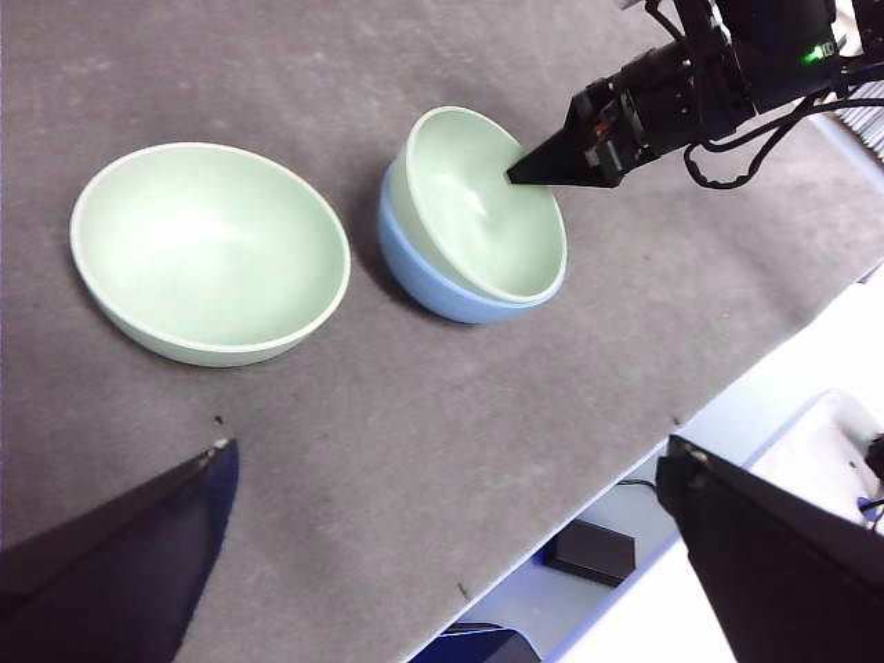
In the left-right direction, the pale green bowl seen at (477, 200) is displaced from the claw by 0.7 inches to the right.
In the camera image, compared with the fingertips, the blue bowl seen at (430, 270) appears higher.
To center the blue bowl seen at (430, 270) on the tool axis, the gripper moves 0.5 inches to the left and 0.9 inches down.
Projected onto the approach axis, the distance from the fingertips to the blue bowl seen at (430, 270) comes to 9.5 inches.
